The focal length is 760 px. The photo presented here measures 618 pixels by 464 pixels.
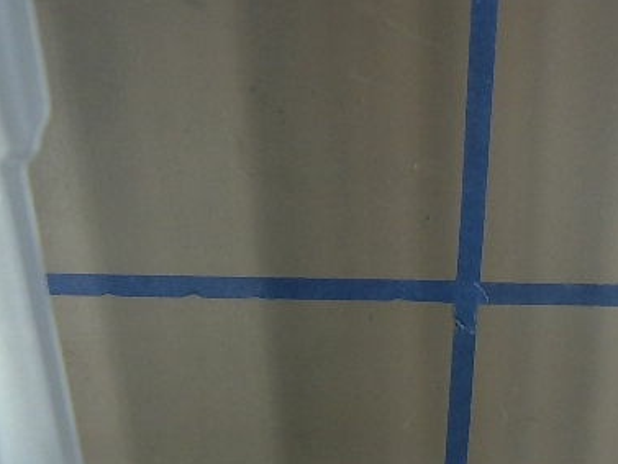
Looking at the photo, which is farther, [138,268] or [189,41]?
[138,268]

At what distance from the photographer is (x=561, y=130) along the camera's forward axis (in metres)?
0.289

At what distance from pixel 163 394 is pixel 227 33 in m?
0.160

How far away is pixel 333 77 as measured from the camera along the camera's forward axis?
291 mm

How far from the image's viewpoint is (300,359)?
331 millimetres

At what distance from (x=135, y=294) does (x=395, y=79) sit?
0.141 metres

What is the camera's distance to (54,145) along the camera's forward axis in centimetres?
30.9

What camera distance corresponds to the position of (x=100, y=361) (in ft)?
1.113

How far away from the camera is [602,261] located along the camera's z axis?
305mm

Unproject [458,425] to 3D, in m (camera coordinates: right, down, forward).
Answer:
(0.067, 0.087, 0.335)

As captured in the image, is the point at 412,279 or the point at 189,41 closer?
the point at 189,41

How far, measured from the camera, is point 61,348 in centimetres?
33.8

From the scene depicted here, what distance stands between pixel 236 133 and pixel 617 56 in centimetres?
14.9

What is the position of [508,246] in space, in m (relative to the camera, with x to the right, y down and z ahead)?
(0.082, 0.006, 0.306)

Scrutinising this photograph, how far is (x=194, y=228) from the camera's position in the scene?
315mm

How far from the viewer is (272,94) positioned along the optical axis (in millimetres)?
295

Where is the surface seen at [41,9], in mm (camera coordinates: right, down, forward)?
(-99, -83, 292)

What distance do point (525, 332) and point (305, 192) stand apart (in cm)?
11.1

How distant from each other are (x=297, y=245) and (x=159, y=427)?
0.109 metres

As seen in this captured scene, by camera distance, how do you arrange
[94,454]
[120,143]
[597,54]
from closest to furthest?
[597,54] → [120,143] → [94,454]

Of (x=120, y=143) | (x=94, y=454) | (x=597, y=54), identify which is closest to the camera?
(x=597, y=54)

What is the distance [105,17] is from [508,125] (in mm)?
158
